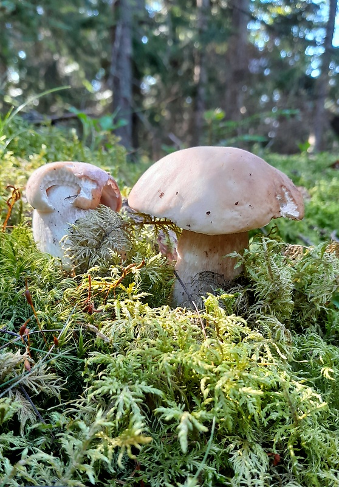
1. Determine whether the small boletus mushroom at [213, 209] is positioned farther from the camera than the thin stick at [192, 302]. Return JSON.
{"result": false}
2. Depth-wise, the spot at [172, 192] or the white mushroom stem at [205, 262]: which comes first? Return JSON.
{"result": "spot at [172, 192]"}
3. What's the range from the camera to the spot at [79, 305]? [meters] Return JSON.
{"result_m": 0.239}
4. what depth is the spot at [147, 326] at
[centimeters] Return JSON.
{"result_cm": 21.4}
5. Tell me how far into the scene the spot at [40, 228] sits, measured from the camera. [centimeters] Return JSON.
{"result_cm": 28.8}
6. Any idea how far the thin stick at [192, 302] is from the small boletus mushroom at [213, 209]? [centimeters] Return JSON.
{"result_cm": 7.1}
